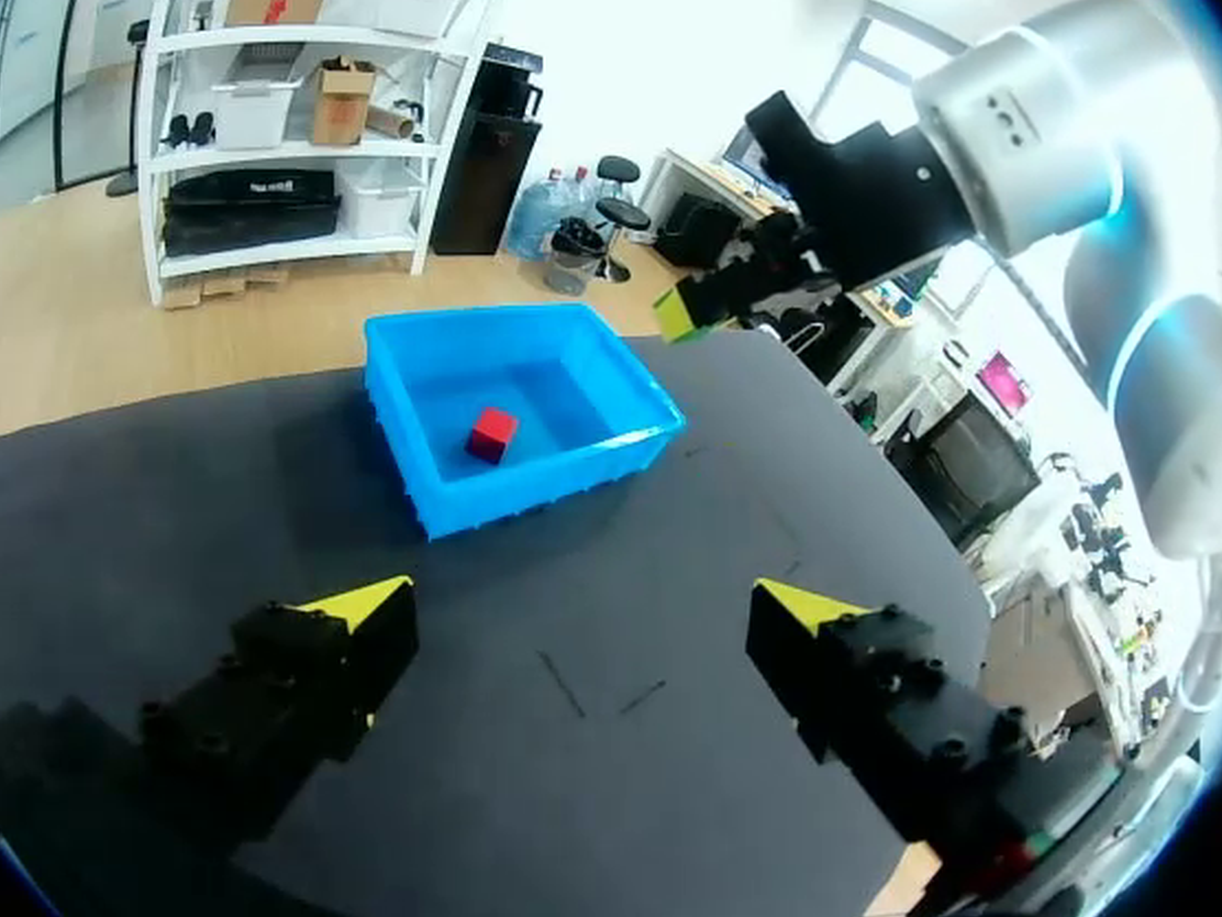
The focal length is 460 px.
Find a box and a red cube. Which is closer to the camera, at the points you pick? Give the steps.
Box: at (431, 366), depth ≈ 38.9 cm
Red cube: at (491, 434), depth ≈ 34.7 cm
Comparison: 34.7 < 38.9
Closer: red cube
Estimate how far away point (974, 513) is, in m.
1.144
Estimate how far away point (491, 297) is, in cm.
184.8
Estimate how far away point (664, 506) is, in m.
0.409
